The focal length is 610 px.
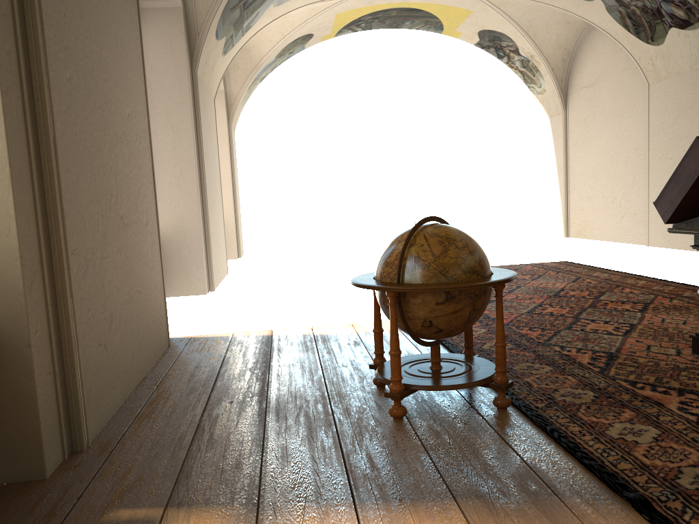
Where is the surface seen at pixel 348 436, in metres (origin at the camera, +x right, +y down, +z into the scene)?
(-0.01, 1.11, 4.13)

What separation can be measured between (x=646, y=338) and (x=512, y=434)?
303cm

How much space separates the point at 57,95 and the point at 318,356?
11.5ft

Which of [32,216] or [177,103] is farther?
[177,103]

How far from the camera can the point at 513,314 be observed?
788 centimetres

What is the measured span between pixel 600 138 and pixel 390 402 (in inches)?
638

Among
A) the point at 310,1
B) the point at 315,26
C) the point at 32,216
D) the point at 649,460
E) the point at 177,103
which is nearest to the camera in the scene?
the point at 649,460

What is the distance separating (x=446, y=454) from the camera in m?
3.75

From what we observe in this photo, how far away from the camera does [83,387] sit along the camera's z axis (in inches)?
164

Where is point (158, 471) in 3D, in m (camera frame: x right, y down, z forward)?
(-1.17, 1.22, 3.72)

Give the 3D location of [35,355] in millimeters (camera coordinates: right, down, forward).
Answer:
(-1899, 490, 3655)

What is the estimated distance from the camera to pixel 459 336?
22.4 feet

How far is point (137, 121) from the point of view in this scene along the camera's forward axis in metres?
6.36

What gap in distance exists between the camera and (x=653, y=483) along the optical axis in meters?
3.18

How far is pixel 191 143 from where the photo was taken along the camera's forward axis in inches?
439

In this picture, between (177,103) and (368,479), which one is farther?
(177,103)

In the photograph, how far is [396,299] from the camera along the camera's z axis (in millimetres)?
4346

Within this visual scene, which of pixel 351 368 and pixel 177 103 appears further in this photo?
pixel 177 103

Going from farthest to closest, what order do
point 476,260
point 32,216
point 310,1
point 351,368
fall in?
point 310,1 > point 351,368 > point 476,260 > point 32,216

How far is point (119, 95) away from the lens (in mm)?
5681

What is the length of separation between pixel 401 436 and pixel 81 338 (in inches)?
91.2

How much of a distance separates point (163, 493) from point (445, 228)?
262cm

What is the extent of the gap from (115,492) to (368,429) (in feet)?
5.47
